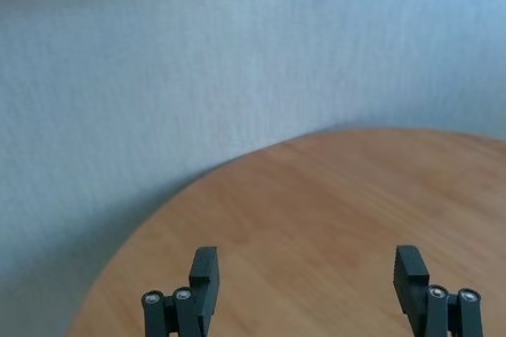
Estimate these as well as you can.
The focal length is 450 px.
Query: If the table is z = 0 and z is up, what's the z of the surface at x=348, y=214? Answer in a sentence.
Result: It's 0.0 cm up.
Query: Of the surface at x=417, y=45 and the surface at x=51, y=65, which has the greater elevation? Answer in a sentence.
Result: It's the surface at x=51, y=65.
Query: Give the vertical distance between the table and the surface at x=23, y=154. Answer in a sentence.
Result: It's 8.5 cm up.
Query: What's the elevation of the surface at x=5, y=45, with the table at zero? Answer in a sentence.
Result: Its height is 18.8 cm.
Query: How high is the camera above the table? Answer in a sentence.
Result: It's 32.5 cm up.
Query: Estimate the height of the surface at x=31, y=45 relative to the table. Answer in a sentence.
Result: Its height is 18.4 cm.
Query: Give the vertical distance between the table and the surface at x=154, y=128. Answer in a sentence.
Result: It's 7.1 cm up.
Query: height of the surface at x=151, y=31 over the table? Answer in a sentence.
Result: Its height is 17.4 cm.
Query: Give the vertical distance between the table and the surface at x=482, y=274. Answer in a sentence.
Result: Its height is 0.0 cm.
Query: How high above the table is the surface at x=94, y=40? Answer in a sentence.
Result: It's 17.7 cm up.
